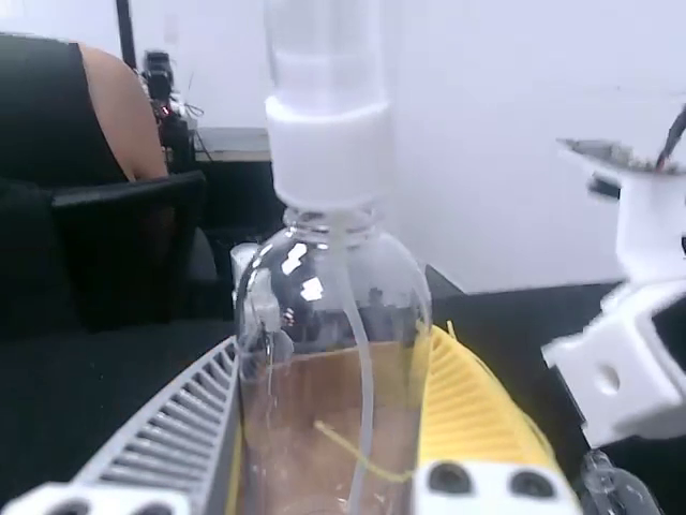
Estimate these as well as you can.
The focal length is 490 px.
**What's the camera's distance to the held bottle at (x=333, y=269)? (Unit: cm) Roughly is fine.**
~9 centimeters

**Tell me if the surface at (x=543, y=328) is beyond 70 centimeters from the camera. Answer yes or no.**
no

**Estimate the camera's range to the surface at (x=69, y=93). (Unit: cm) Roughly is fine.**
~55 centimeters

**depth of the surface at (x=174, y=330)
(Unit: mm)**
~461 millimeters

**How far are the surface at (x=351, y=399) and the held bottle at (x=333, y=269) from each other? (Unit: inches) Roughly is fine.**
~1 inch

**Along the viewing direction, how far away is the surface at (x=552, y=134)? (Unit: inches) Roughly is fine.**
~38 inches

